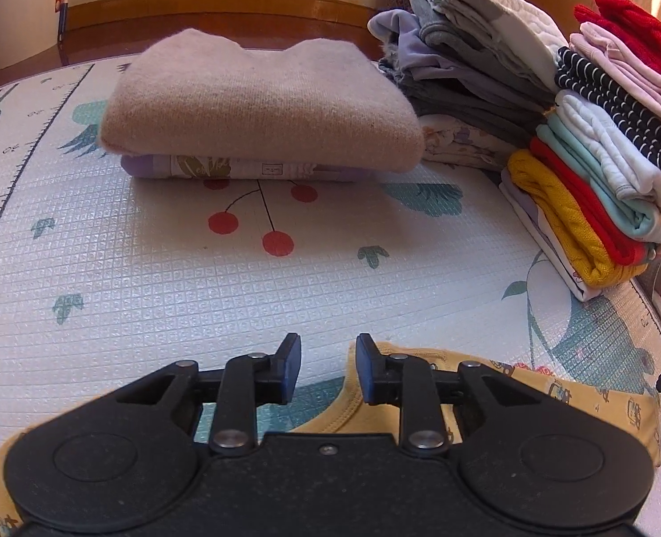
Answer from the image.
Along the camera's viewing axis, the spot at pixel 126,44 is 53.9 centimeters out.
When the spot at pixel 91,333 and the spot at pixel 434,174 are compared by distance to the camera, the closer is the spot at pixel 91,333.
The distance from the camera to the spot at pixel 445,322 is 23.1 centimeters.
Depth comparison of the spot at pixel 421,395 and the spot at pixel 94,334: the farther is the spot at pixel 94,334.
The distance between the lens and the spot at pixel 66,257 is 18.7 centimeters.
